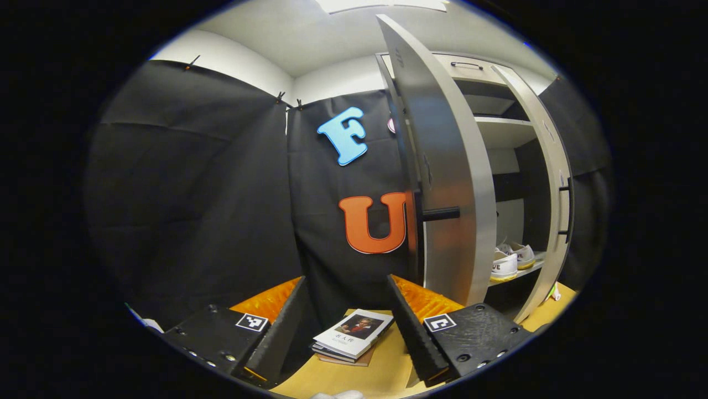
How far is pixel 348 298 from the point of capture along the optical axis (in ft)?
2.845

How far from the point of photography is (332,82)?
53.45 inches

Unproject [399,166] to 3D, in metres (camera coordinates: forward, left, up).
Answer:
(0.875, -0.245, 0.206)

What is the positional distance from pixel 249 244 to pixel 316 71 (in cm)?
200.3

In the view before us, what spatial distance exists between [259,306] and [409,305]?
0.096m

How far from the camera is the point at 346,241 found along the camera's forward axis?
88.4 cm

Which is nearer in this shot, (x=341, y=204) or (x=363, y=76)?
(x=341, y=204)

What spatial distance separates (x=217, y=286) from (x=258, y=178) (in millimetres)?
582

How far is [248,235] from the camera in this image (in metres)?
0.652

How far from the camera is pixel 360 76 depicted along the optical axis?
1285 millimetres

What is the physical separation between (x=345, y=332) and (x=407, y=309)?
60.1cm

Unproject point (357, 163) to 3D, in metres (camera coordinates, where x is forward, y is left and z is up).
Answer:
(0.920, -0.028, 0.232)

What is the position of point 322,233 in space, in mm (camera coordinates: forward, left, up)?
(889, 152, -186)

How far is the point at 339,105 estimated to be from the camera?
3.093ft

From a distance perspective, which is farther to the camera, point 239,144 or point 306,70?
point 306,70

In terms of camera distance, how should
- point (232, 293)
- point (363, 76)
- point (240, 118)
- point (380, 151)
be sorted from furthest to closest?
point (363, 76) → point (380, 151) → point (240, 118) → point (232, 293)

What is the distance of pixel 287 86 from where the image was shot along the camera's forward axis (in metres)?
1.407

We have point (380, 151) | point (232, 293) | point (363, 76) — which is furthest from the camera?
point (363, 76)

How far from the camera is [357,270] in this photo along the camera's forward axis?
33.86 inches

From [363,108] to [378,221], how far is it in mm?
739

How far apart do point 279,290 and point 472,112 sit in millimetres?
871

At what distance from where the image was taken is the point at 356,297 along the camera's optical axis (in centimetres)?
85.8

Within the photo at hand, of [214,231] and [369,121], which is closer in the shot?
[214,231]
